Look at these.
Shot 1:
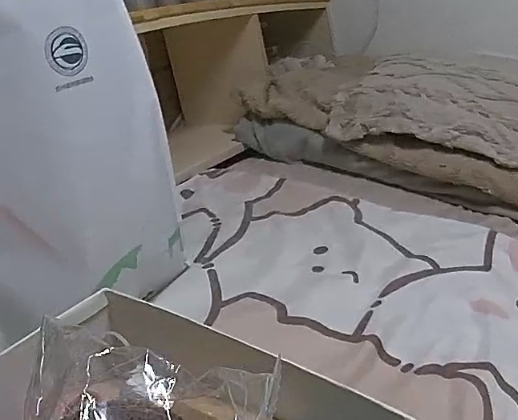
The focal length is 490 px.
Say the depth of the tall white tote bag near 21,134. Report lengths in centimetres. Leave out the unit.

36.1

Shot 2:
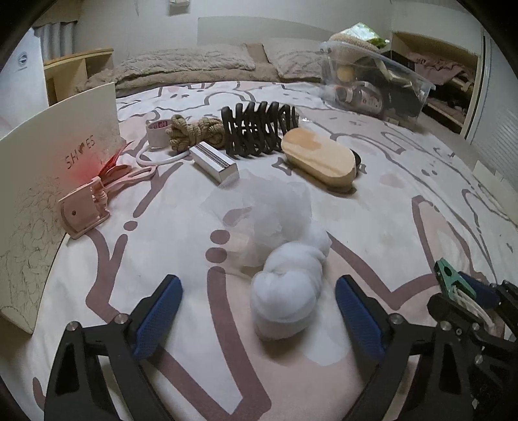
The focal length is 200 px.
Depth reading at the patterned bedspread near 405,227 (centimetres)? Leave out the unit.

14.8

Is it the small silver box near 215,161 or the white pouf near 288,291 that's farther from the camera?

small silver box

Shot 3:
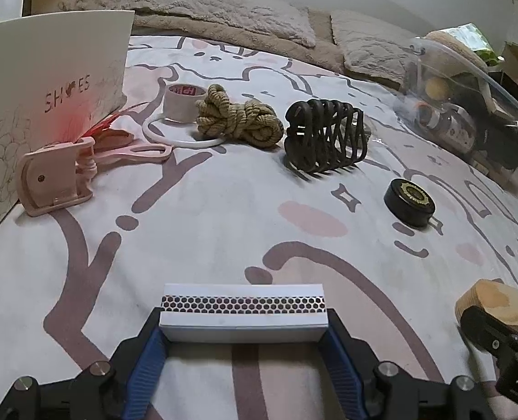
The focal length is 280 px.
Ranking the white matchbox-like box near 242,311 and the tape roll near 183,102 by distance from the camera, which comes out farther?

tape roll

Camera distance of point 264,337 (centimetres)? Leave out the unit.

9.8

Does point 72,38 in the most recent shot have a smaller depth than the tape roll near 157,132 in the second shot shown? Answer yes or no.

yes

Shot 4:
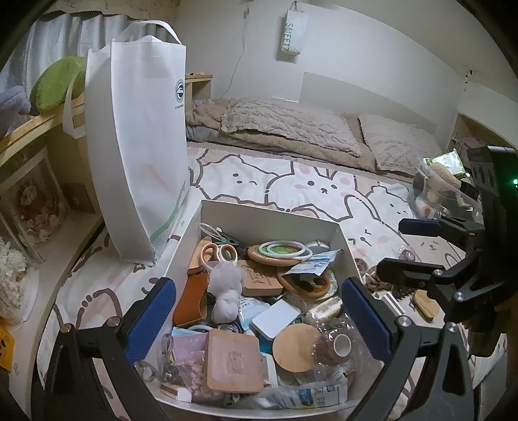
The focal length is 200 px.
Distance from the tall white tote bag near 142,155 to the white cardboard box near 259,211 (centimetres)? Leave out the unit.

21.6

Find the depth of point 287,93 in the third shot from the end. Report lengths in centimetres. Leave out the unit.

52.1

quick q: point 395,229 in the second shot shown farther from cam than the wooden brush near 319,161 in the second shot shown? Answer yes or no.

no

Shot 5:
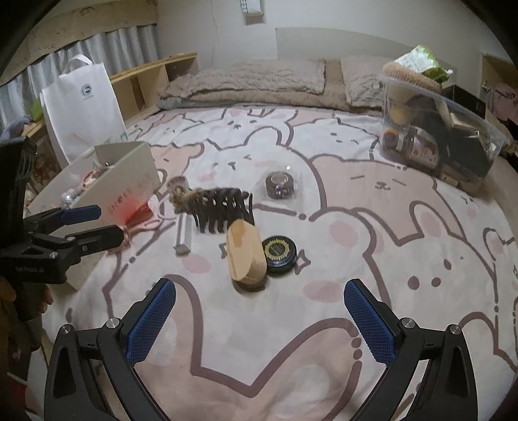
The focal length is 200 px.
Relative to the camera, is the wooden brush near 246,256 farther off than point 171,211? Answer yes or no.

no

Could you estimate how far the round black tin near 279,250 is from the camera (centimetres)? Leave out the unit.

24.0

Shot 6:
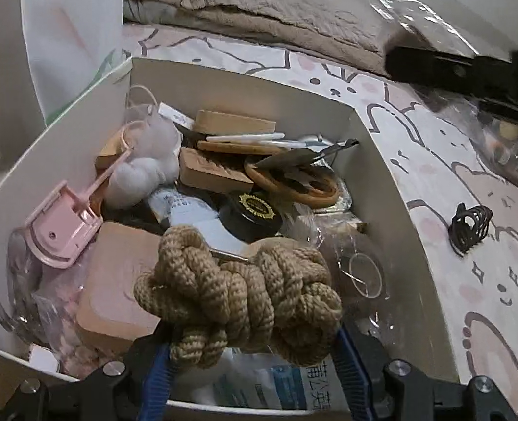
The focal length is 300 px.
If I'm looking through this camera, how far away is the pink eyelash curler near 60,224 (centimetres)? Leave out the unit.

16.4

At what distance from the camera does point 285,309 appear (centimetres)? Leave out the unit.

9.5

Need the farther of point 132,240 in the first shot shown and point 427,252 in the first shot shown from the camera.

point 427,252 in the first shot shown

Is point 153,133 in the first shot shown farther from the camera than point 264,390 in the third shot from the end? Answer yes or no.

yes

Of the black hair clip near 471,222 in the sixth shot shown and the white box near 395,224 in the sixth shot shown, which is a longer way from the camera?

black hair clip

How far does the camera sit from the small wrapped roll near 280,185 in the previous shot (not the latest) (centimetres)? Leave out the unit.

32.0

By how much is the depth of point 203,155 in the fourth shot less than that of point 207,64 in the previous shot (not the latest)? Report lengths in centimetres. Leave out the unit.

31.4

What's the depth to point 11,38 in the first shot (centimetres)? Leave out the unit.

34.0

